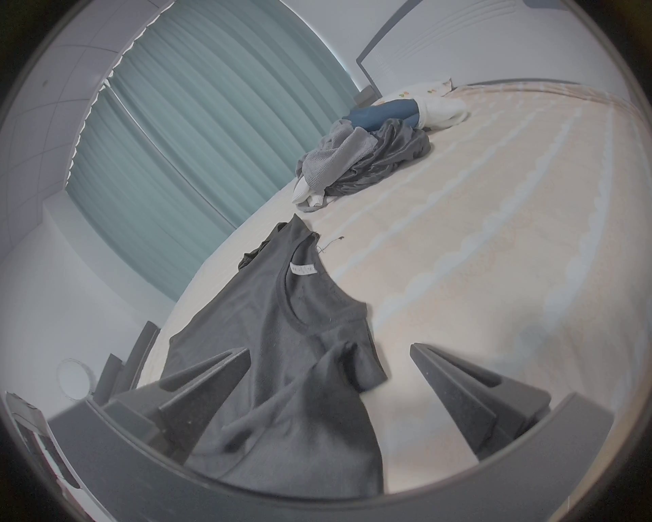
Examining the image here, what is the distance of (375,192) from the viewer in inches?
10.20

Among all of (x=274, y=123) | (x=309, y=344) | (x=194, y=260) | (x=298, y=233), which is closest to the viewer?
(x=309, y=344)

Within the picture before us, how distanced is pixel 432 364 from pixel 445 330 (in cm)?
2.9

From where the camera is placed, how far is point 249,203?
5.010ft

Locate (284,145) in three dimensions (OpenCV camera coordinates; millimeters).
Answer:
(-344, -973, 1297)

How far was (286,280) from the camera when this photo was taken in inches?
8.80

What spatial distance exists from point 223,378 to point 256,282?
0.800 ft

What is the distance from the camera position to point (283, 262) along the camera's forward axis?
0.912ft

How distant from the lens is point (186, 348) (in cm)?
31.8

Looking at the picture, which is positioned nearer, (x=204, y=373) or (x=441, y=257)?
(x=204, y=373)

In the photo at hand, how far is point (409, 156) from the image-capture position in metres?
0.236

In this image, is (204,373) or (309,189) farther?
(309,189)

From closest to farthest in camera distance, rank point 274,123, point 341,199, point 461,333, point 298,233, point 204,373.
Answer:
1. point 204,373
2. point 461,333
3. point 298,233
4. point 341,199
5. point 274,123

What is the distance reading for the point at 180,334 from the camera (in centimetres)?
40.0

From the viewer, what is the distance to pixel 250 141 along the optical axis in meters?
1.227

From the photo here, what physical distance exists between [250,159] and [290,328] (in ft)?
5.247

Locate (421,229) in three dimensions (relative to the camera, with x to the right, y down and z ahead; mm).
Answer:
(90, -29, 150)

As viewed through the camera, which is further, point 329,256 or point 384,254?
point 329,256

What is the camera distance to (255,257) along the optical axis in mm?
348

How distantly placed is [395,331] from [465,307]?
4.6 cm

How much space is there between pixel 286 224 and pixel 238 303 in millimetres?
203

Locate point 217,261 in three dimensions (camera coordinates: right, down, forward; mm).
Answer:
(-552, 0, 813)

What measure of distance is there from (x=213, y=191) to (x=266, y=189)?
50.5cm
